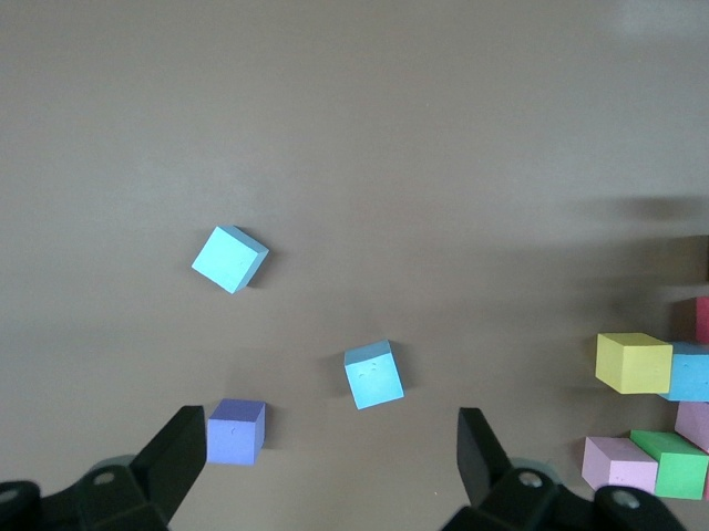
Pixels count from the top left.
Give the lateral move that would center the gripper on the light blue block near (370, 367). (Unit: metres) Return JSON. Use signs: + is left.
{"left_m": -0.025}
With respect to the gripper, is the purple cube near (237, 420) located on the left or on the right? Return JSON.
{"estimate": "left"}
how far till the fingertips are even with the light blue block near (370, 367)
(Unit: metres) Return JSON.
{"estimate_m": 0.357}
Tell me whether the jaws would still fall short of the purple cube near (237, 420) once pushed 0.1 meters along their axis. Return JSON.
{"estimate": true}
